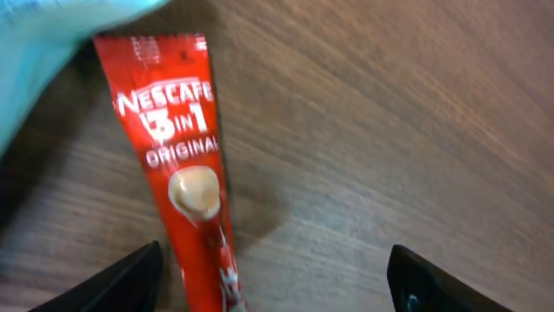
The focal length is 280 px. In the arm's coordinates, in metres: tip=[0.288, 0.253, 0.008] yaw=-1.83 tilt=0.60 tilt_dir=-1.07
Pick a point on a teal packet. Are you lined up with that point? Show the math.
Teal packet: at (47, 26)
Going straight down, the gripper lands at: (250, 239)
Gap right in the image ~ -0.062 m
Gap up in the image ~ 0.068 m
Image right, in the arm's axes = (cos(yaw), sin(yaw)) = (cos(-1.83), sin(-1.83)) = (-0.256, -0.967)
Image up, in the arm's axes = (-sin(yaw), cos(yaw)) = (0.967, -0.256)
Move = gap right * image right + gap up * image up = -0.062 * (-0.256, -0.967) + 0.068 * (0.967, -0.256) = (0.082, 0.043) m
Goal = tip + move = (0.288, 0.253) + (0.082, 0.043) = (0.370, 0.296) m
Length of the move = sqrt(0.082**2 + 0.043**2) = 0.093 m
Lined up (within 0.02 m)? 0.093 >= 0.02, so no
